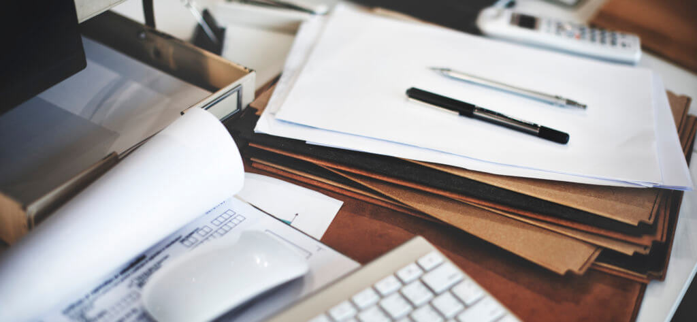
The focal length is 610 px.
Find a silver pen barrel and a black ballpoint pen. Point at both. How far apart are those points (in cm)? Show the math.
Silver pen barrel: pixel (511, 88), depth ≈ 50.8 cm
Black ballpoint pen: pixel (487, 115), depth ≈ 47.4 cm
Difference in the image plane ≈ 3.7 cm
Depth difference = 50.8 - 47.4 = 3.4 cm
Straight-line distance = sqrt(difference in the image plane^2 + depth difference^2) = sqrt(3.7^2 + 3.4^2) = 5.0 cm
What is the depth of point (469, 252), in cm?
41.6
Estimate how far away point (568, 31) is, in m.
0.59
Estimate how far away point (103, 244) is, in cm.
35.0
